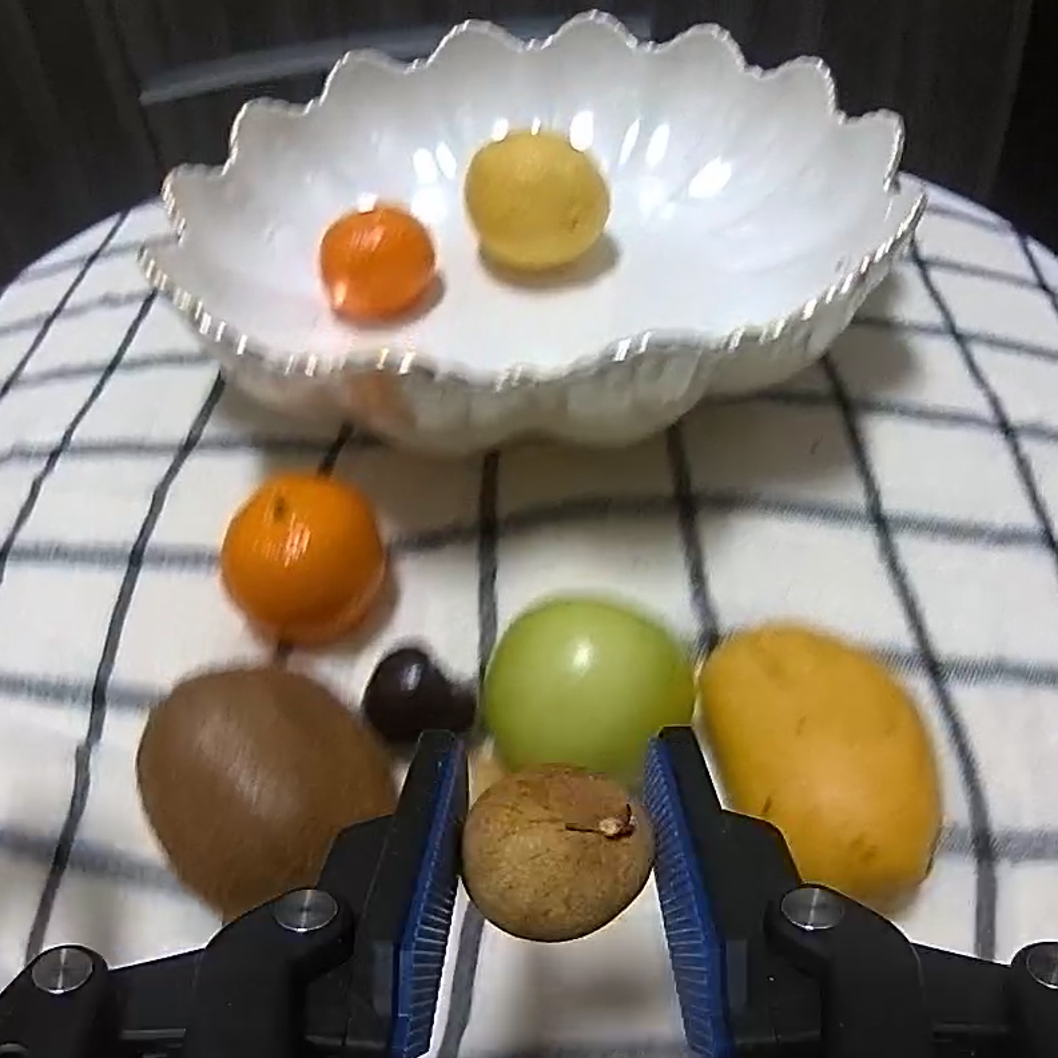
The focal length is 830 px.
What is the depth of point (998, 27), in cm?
67.1
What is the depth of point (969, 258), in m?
0.333
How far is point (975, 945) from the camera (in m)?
0.161
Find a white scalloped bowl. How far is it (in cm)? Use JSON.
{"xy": [756, 368], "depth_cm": 22.6}
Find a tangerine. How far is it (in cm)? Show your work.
Location: (305, 557)
Edges: (304, 470), (304, 649)
Size in the image = 649 - 470 = 179 px
Real size: about 4.9 cm
Depth = focal length * real size / size in the image = 830 * 4.9 / 179 = 22.7 cm
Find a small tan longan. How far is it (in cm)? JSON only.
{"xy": [559, 855], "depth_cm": 10.1}
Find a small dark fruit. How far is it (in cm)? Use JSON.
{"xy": [412, 695], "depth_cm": 19.4}
